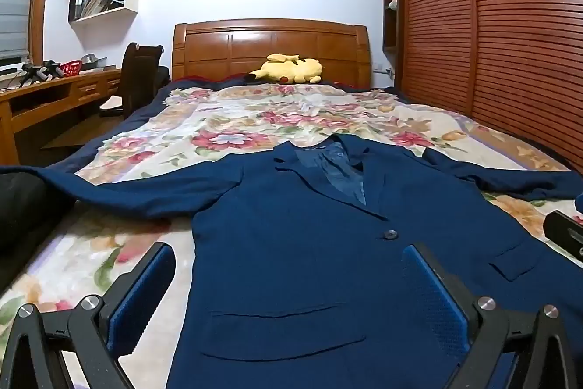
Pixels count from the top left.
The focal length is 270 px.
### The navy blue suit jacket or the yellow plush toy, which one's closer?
Closer: the navy blue suit jacket

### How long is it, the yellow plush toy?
Estimated 38.0 cm.

